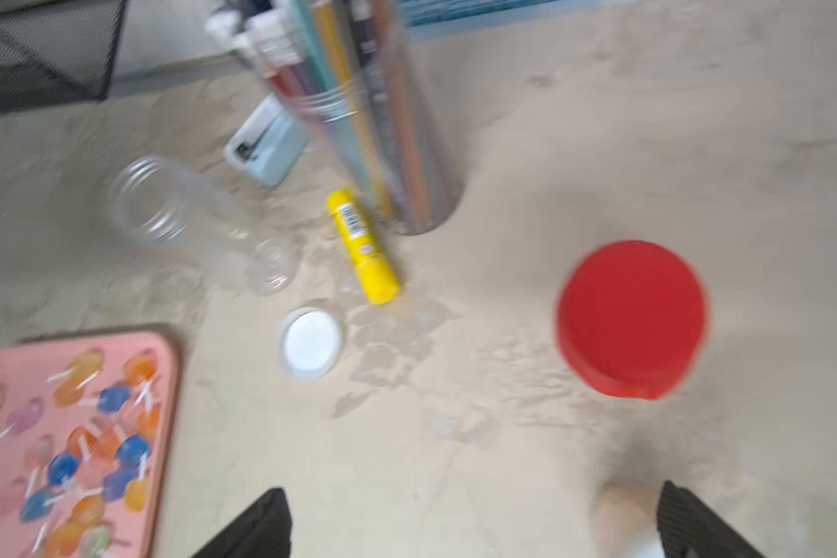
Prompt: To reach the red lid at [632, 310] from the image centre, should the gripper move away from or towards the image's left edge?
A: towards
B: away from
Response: B

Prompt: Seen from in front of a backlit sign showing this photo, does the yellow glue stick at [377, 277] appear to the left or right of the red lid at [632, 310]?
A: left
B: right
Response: A

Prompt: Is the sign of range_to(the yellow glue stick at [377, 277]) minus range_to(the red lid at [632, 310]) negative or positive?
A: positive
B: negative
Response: A

